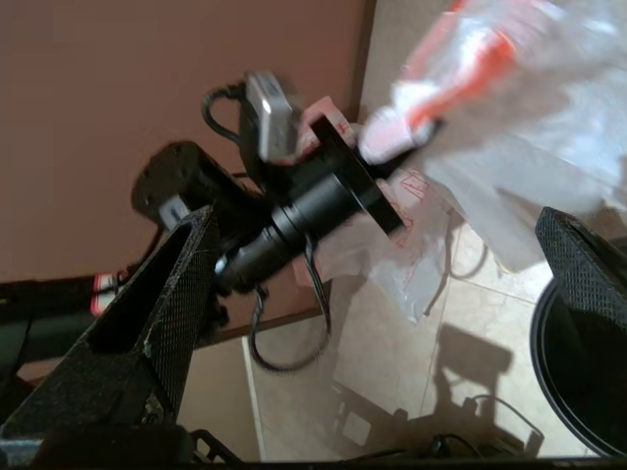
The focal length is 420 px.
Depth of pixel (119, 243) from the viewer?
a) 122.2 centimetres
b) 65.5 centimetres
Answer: b
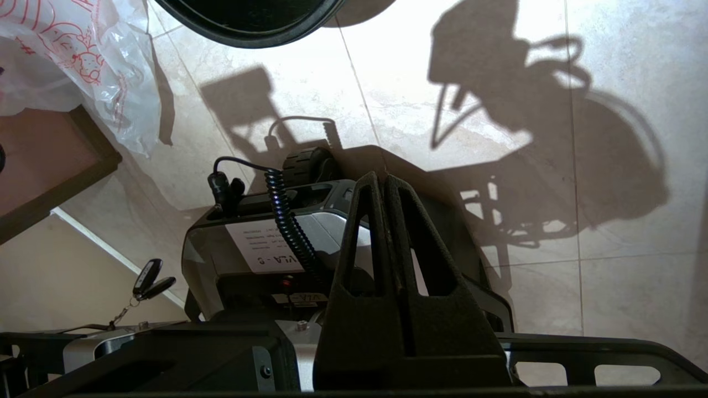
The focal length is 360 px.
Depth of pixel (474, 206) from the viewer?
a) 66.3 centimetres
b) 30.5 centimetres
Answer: a
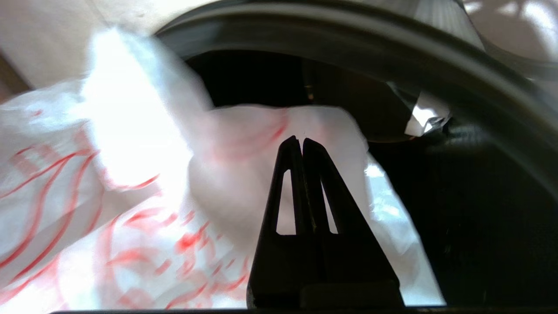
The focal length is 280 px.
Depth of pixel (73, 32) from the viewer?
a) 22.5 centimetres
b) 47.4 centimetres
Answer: b
